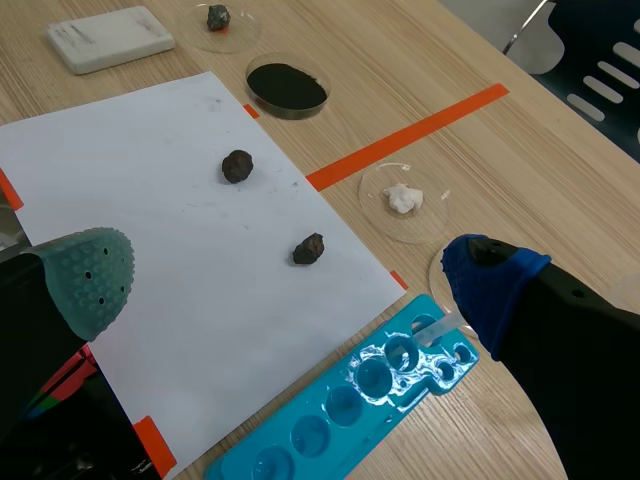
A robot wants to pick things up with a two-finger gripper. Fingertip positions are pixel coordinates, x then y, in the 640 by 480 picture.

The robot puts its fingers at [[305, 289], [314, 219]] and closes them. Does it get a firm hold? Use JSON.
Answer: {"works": true}

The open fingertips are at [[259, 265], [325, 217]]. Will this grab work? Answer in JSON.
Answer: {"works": false, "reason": "slips"}

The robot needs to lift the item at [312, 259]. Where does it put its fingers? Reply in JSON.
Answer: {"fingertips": [[283, 243], [332, 261]]}

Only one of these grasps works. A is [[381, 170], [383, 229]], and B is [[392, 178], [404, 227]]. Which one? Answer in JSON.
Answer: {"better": "B", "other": "slips"}

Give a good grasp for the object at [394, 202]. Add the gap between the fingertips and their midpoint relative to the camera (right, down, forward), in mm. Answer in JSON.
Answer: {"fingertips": [[376, 184], [427, 216]], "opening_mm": 56, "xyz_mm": [70, -35, 366]}

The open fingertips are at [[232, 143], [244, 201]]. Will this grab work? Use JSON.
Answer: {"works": true}

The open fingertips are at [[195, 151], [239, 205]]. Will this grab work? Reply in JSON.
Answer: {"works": false, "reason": "slips"}

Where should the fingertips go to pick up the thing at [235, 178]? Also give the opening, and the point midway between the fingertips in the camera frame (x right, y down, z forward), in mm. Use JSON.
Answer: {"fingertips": [[209, 168], [264, 172]], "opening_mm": 46, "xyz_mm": [-77, -58, 340]}

